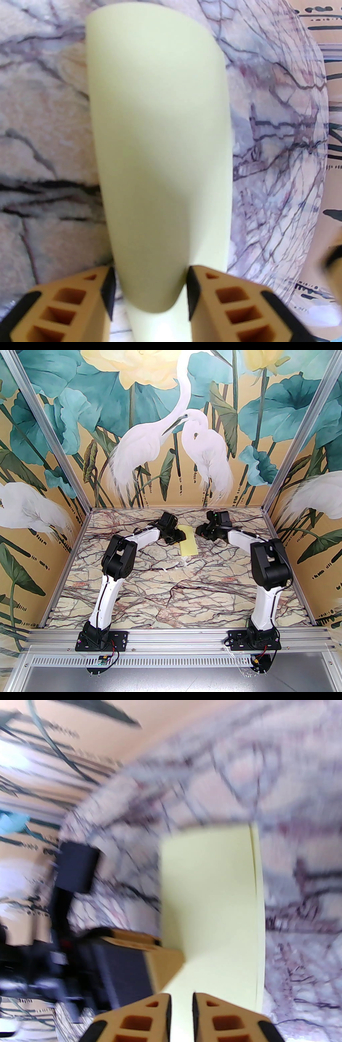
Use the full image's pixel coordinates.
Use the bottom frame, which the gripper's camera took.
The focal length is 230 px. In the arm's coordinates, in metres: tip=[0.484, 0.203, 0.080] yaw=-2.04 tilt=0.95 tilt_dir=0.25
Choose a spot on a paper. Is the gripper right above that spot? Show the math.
Paper: pixel (211, 900)
Spot straight below the gripper: (264, 954)
Gap right in the picture ~ -0.049 m
Gap up in the picture ~ 0.043 m
Picture right, in the arm's axes = (cos(yaw), sin(yaw)) = (cos(-2.04), sin(-2.04)) = (-0.452, -0.892)
Picture up, in the arm's axes = (-sin(yaw), cos(yaw)) = (0.892, -0.452)
Move = gap right * picture right + gap up * picture up = -0.049 * (-0.452, -0.892) + 0.043 * (0.892, -0.452) = (0.061, 0.024) m
Goal = tip + move = (0.484, 0.203) + (0.061, 0.024) = (0.545, 0.227) m
Length of the move = sqrt(0.061**2 + 0.024**2) = 0.066 m
Lined up (within 0.02 m)? 0.066 >= 0.02, so no
